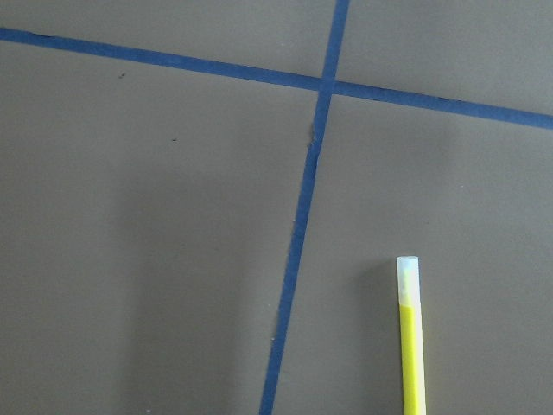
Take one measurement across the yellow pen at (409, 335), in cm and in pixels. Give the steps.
Real size ≈ 1.6 cm
Edge pixels: (400, 336), (422, 335)
Size in the image = √((422 - 400)² + (336 - 335)²) = 22 px
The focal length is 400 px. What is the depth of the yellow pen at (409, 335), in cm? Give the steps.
Depth = focal length · real size / size in the image = 400 · 1.6 / 22 = 29.1 cm
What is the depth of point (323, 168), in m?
0.309
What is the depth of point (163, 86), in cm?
31.2
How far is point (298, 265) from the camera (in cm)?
31.2
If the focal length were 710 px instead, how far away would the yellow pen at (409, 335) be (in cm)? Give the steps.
Depth = focal length · real size / size in the image = 710 · 1.6 / 22 = 51.6 cm
